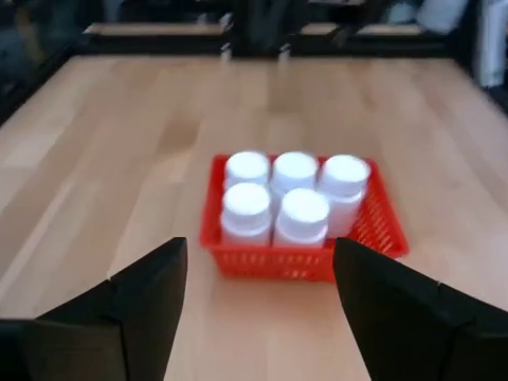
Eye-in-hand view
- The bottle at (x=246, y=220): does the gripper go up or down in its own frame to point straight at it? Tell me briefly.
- You'd move down.
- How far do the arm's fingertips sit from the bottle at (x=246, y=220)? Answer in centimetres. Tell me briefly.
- Roughly 13.7 cm.
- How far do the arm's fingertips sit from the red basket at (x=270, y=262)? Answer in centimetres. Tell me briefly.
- Roughly 15.4 cm.
